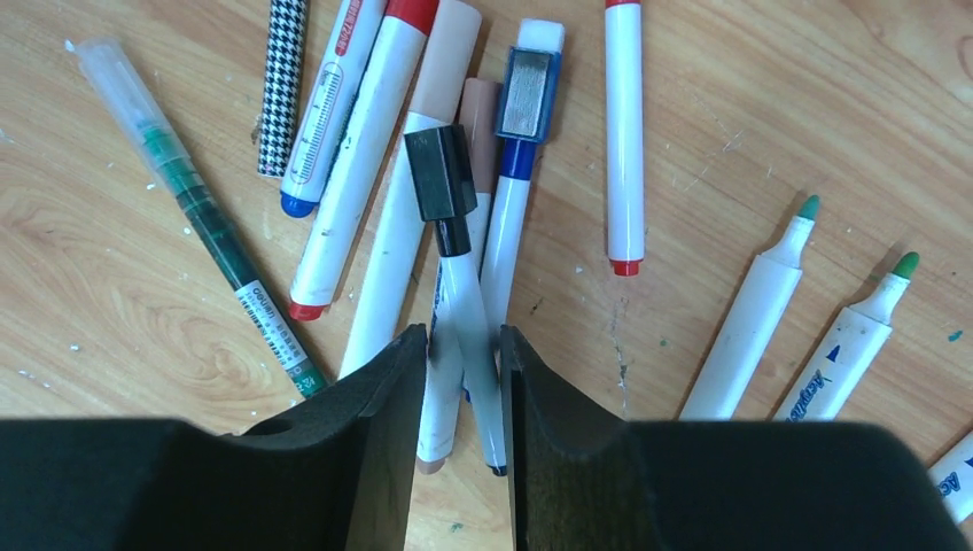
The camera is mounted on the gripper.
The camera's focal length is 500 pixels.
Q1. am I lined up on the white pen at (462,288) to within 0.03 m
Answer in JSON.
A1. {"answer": true}

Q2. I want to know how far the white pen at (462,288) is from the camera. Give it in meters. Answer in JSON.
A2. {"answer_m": 0.137}

